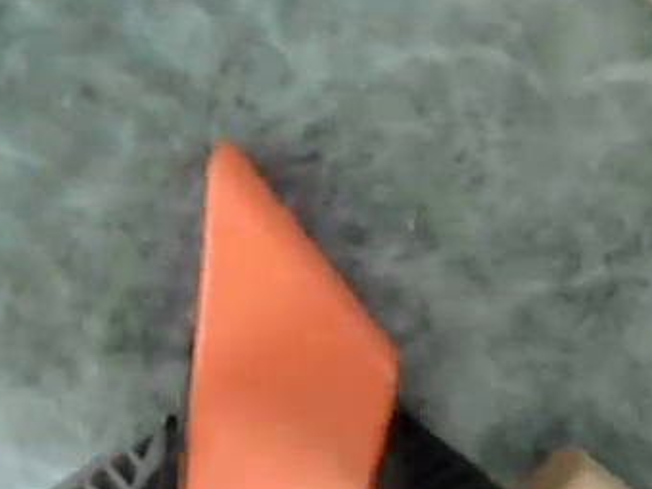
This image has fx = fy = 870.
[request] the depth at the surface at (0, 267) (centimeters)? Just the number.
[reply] 10.5
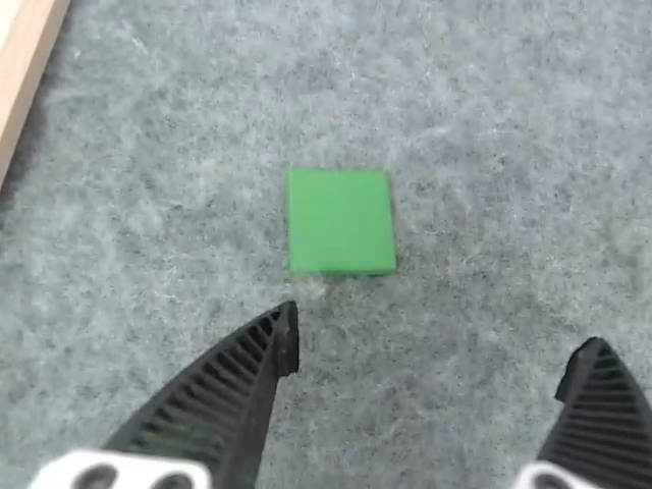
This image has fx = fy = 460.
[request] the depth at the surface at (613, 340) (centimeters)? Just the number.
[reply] 17.3
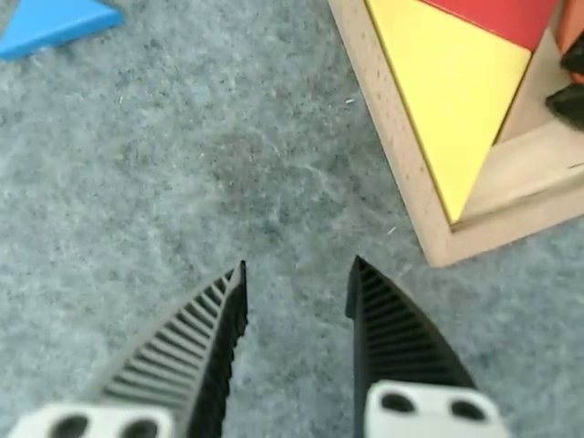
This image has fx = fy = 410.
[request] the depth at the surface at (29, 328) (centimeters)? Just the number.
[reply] 15.6
